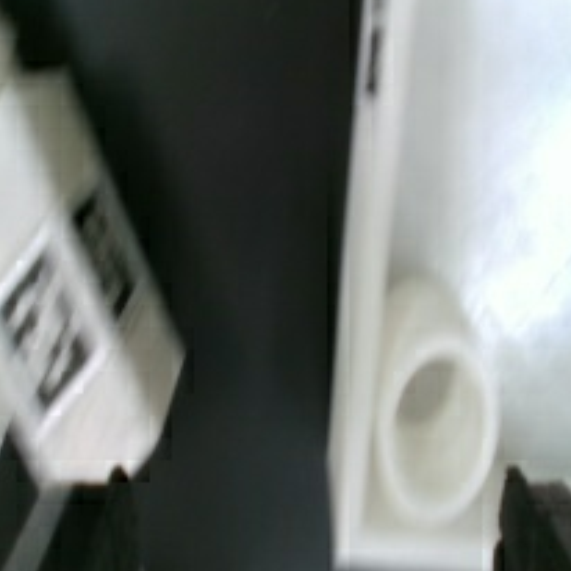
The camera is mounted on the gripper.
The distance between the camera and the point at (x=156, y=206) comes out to 5.5 inches.
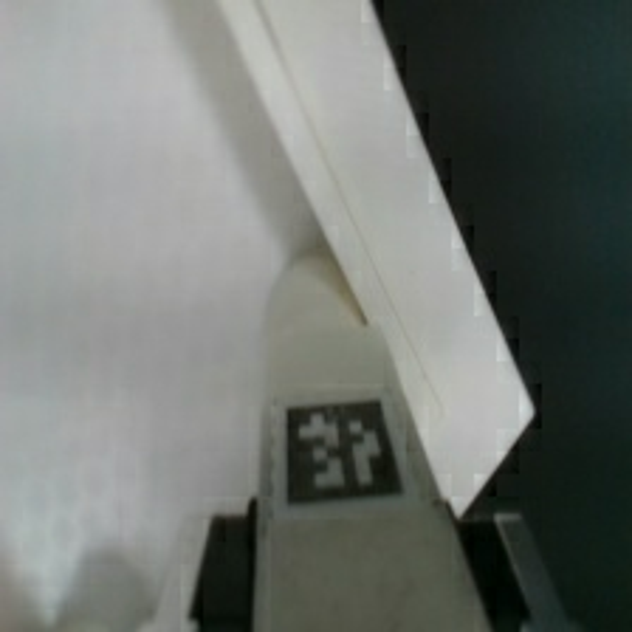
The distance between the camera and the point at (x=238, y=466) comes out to 6.2 inches.
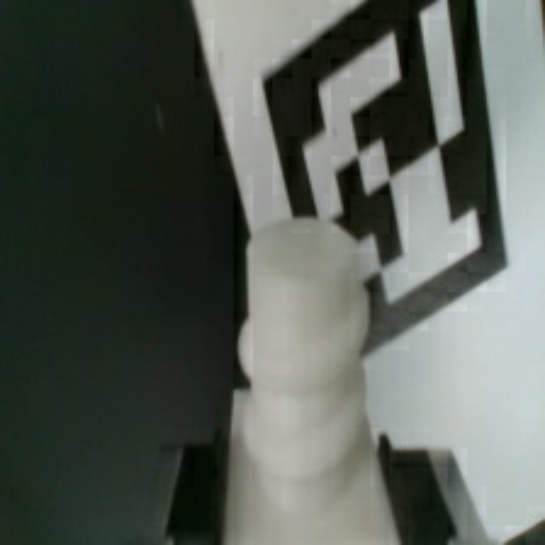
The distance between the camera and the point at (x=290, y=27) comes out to 3.4 inches.
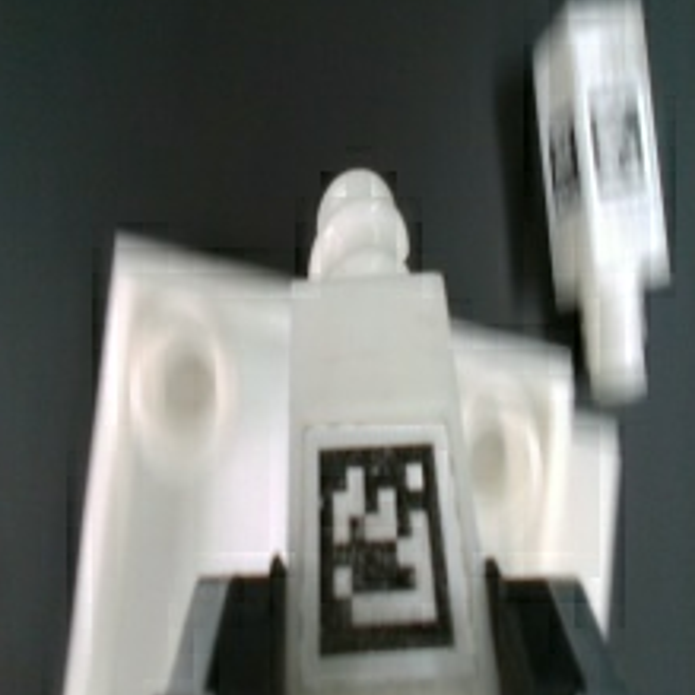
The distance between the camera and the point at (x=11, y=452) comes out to 7.6 inches.
